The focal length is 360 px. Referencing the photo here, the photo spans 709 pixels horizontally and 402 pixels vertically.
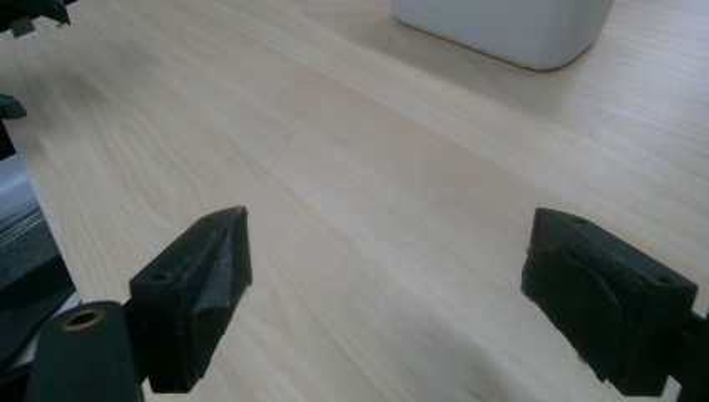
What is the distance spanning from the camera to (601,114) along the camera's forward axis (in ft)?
0.646

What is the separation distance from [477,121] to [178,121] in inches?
7.76

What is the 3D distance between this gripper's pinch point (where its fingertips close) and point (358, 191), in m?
0.078

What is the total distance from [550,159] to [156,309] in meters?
0.185

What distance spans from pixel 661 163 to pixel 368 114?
5.98 inches

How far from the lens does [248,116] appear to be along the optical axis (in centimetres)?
24.2

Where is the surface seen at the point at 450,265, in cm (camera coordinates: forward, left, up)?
(15.7, -4.2, -2.7)

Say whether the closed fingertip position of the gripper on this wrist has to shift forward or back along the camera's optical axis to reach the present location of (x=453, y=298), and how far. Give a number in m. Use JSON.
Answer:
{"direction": "forward", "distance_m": 0.036}

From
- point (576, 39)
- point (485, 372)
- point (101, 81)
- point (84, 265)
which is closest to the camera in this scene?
point (485, 372)

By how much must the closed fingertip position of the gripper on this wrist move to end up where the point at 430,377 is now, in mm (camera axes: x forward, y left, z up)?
(19, -19, -56)

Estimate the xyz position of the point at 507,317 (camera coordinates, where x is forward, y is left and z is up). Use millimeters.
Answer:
(140, -60, -45)

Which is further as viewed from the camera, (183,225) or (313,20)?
(313,20)

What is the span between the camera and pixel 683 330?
0.063 meters

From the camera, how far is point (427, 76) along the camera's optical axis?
0.239 meters

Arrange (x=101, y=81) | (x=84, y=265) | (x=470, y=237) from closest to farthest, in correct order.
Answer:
(x=470, y=237) < (x=84, y=265) < (x=101, y=81)

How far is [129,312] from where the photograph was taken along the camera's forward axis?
0.065 metres

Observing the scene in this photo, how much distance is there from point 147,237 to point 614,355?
20.0 cm

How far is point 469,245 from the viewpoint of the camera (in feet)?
0.530

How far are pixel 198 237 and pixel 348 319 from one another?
8.6 centimetres

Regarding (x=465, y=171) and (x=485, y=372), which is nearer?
(x=485, y=372)

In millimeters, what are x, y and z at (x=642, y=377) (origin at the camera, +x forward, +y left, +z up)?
(67, -54, -33)

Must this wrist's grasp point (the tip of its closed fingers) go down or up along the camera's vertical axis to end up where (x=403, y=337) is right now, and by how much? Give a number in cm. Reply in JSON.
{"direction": "down", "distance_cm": 4.5}

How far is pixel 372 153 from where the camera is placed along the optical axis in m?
0.204

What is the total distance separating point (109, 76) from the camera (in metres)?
0.303

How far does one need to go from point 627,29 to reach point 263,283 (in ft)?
0.919

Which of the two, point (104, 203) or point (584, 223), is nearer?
point (584, 223)

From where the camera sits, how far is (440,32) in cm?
25.5
